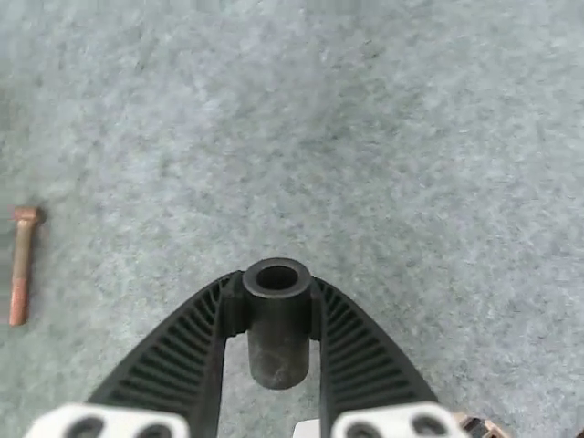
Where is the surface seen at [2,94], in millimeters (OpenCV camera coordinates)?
(-206, -86, 282)

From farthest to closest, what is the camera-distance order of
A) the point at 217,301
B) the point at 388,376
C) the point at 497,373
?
1. the point at 497,373
2. the point at 217,301
3. the point at 388,376

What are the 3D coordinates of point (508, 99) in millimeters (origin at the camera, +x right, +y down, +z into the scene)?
(122, -70, 242)

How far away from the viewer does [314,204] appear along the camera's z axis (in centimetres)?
25.1

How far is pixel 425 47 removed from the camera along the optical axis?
9.85 inches

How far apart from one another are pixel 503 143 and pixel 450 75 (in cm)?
5.1

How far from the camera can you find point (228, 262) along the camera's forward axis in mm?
254

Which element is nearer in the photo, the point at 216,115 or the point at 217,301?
the point at 217,301

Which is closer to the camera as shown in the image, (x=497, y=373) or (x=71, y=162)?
(x=497, y=373)

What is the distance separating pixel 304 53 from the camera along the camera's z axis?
0.849ft

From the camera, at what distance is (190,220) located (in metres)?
0.259

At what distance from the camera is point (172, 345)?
3.78 inches

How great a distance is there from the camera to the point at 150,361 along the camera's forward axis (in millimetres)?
90

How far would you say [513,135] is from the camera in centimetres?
24.0

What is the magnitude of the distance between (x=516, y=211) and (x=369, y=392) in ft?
0.630

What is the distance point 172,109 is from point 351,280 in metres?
0.157

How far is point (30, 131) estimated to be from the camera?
0.277 metres

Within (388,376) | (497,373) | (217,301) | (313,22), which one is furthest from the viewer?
(313,22)

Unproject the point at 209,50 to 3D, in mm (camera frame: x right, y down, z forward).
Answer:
(-59, -109, 266)

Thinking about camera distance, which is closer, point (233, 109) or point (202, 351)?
point (202, 351)

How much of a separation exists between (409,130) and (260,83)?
0.097 meters

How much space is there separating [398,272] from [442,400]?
74 millimetres

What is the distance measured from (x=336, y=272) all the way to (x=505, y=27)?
0.177m
